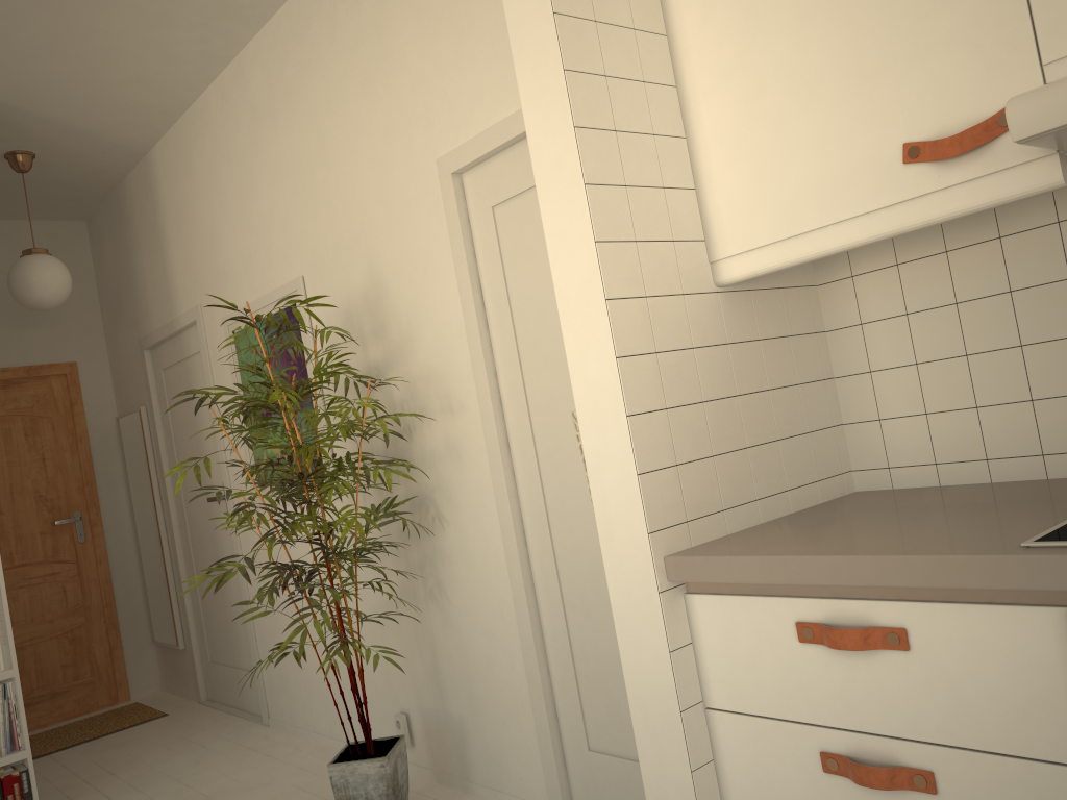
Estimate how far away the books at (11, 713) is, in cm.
351.7
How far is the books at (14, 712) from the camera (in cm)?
351.6
